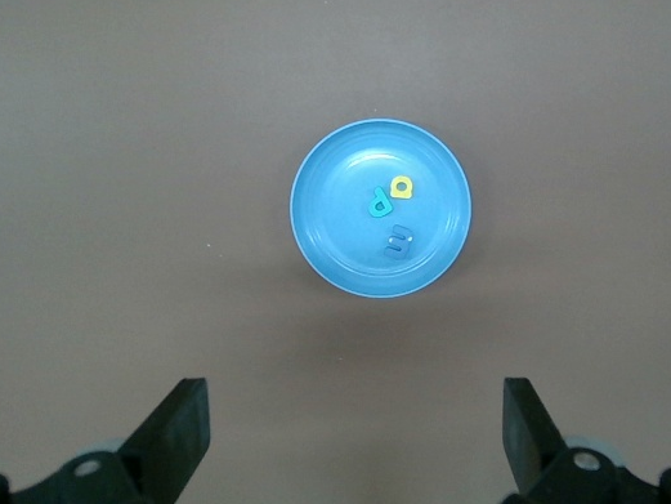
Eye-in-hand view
Query: Vertical offset of the blue plate at pixel [380, 197] w.r.t. gripper axis, tool frame. (Unit: centimetres) No need to be exact.
Result: up: 3
Query: Would the gripper still be short of the blue plate at pixel [380, 197] after advancing 20 centimeters in the direction it points?
Result: yes
